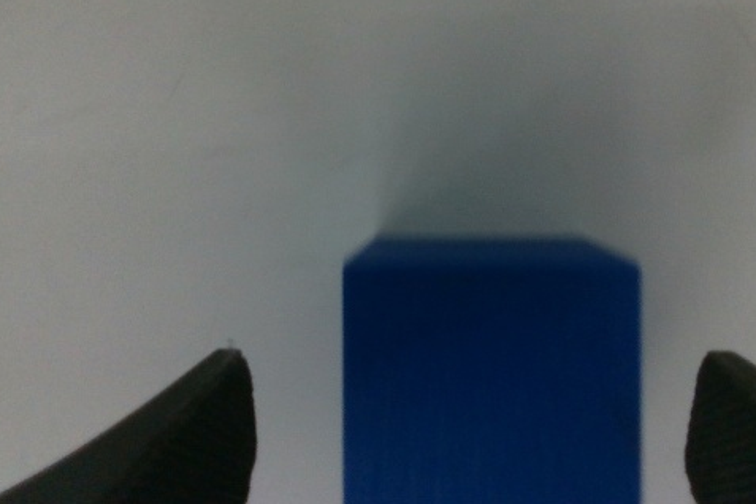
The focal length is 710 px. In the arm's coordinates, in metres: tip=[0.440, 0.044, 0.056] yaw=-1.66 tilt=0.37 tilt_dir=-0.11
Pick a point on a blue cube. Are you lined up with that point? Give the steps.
Blue cube: at (490, 370)
Going straight down, the gripper lands at: (464, 415)
Gap right in the picture ≈ 0.003 m
Gap up in the picture ≈ 0.008 m
Picture right, in the arm's axes = (cos(yaw), sin(yaw)) = (cos(-1.66), sin(-1.66)) = (-0.089, -0.996)
Picture up, in the arm's axes = (-sin(yaw), cos(yaw)) = (0.996, -0.089)
Move = gap right * picture right + gap up * picture up = 0.003 * (-0.089, -0.996) + 0.008 * (0.996, -0.089) = (0.008, -0.004) m
Goal = tip + move = (0.440, 0.044) + (0.008, -0.004) = (0.448, 0.040) m
Length of the move = sqrt(0.008^2 + (-0.004)^2) = 0.009 m
Lined up (within 0.02 m)? 0.009 < 0.02, so yes
